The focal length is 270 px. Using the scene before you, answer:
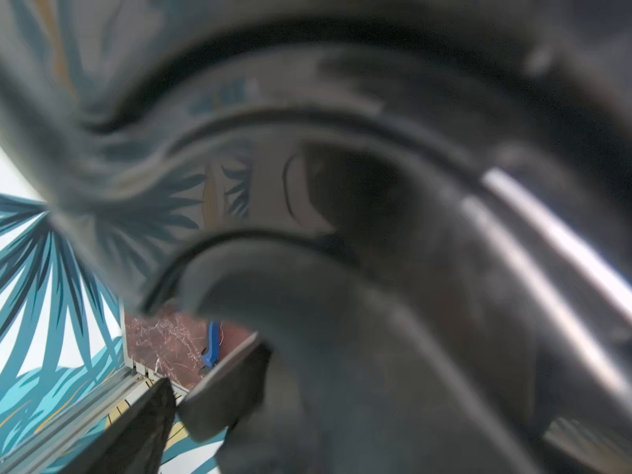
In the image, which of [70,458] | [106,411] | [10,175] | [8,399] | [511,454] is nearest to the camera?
[511,454]

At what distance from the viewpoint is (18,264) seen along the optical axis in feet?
0.961

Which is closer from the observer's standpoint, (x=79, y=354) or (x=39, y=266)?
(x=39, y=266)

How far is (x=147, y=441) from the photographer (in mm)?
73

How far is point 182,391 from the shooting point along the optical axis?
0.413 metres

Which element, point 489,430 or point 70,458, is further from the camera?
point 70,458

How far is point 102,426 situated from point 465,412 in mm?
578

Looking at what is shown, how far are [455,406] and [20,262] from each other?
1.494ft

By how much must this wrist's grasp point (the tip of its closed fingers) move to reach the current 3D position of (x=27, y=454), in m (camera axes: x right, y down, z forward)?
(-0.390, 0.231, 0.238)

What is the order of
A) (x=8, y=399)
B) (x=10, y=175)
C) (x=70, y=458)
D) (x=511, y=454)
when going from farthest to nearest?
(x=70, y=458) → (x=8, y=399) → (x=10, y=175) → (x=511, y=454)

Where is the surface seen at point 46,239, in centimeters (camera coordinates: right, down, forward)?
(-34.9, 0.3, 31.4)

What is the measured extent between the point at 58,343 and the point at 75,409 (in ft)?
0.390

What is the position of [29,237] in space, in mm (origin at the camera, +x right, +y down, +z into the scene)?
(-353, 1, 296)

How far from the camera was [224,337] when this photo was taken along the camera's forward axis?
35.0 centimetres

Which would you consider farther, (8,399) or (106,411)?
(106,411)

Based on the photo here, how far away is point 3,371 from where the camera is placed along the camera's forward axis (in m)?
0.300

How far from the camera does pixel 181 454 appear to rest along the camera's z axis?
400 mm

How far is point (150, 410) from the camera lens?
0.248ft

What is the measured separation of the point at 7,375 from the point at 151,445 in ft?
1.397

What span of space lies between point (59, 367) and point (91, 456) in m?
0.468

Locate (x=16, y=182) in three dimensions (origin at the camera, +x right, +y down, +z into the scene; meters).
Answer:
(-0.343, -0.058, 0.275)

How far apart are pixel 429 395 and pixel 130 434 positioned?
0.077 m

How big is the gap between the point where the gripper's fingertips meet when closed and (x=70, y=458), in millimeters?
520

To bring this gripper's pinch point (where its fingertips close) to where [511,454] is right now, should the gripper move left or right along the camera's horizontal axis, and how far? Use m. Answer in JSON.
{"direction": "right", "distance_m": 0.049}

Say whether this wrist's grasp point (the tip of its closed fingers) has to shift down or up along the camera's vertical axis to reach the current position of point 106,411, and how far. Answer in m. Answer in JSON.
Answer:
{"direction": "down", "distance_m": 0.227}

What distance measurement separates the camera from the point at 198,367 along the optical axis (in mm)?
381

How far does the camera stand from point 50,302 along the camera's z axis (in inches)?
13.17
